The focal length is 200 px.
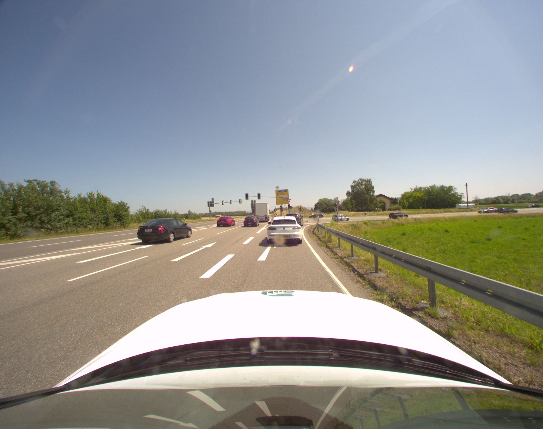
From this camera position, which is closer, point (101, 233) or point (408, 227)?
point (101, 233)

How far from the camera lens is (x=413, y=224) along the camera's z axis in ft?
121

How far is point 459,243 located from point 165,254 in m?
23.1

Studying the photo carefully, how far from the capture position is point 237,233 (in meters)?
17.4

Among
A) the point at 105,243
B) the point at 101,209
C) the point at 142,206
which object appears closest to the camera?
the point at 105,243

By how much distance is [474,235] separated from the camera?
2191 cm

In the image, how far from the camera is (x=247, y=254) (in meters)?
7.84

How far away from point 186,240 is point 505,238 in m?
27.8

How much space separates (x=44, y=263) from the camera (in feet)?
23.6

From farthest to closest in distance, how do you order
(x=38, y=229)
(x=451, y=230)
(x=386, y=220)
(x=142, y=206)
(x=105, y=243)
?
(x=386, y=220), (x=142, y=206), (x=451, y=230), (x=38, y=229), (x=105, y=243)

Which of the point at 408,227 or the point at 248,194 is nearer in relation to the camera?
the point at 408,227

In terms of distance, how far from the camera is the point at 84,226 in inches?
879

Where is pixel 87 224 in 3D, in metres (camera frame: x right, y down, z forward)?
(-20.93, 1.18, 22.64)

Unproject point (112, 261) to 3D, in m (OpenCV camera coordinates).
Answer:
(-5.71, 1.68, 7.13)

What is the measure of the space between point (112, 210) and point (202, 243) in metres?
21.3

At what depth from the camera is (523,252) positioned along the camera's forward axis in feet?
45.2

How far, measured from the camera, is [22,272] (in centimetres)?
601

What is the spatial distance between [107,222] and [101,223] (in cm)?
61

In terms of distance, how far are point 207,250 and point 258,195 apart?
33289mm

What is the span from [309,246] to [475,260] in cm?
1115

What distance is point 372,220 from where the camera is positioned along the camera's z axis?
43380mm

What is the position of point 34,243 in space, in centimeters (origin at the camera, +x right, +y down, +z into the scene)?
(-1590, 195, 1339)

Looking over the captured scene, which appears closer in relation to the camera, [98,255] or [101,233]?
[98,255]
